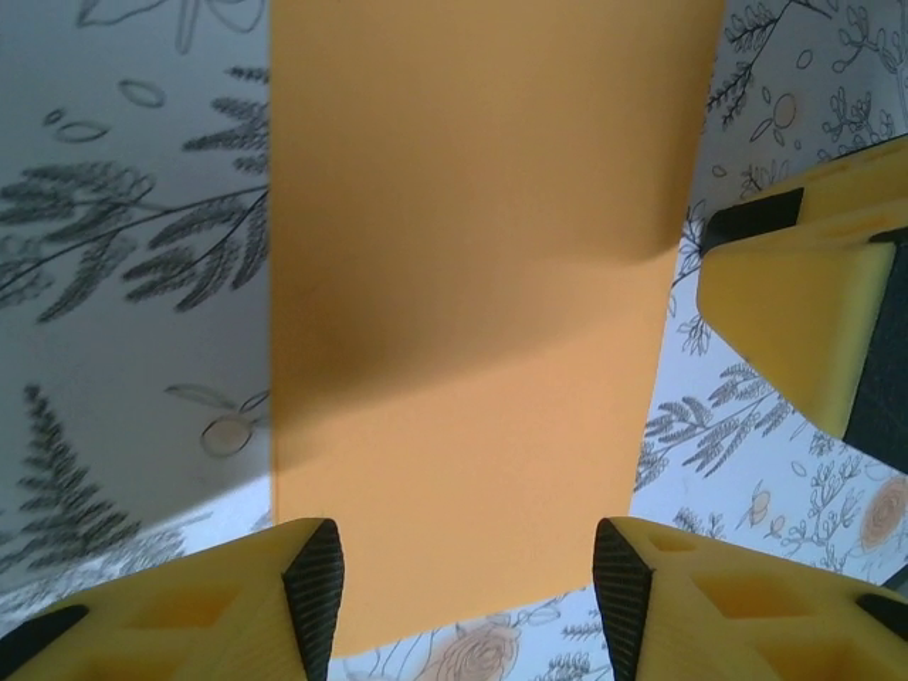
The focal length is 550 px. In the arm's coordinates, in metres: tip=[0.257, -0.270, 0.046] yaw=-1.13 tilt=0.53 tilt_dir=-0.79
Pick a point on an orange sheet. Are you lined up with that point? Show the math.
Orange sheet: at (484, 156)
Spot straight below the gripper: (396, 463)
Gap right in the picture ≈ 0.021 m
Gap up in the picture ≈ 0.064 m
Picture right, in the arm's axes = (cos(yaw), sin(yaw)) = (cos(-1.13), sin(-1.13)) = (0.427, -0.904)
Picture up, in the arm's axes = (-sin(yaw), cos(yaw)) = (0.904, 0.427)
Move = gap right × picture right + gap up × picture up = 0.021 × (0.427, -0.904) + 0.064 × (0.904, 0.427) = (0.067, 0.008) m
Target = tip + move = (0.257, -0.270) + (0.067, 0.008) = (0.324, -0.262) m
Distance to move = √(0.067² + 0.008²) = 0.067 m
Lined up (within 0.02 m)? 0.067 ≥ 0.02, so no
